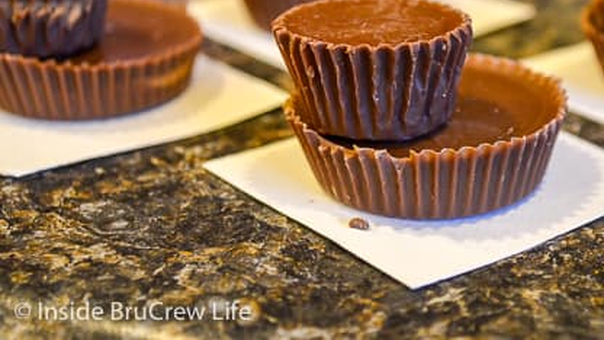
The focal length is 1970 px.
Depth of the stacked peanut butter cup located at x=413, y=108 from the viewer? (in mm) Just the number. 323
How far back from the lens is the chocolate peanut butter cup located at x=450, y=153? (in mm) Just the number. 317
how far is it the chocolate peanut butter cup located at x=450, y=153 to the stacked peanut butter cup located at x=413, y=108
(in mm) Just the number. 11
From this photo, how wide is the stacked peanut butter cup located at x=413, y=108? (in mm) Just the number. 50
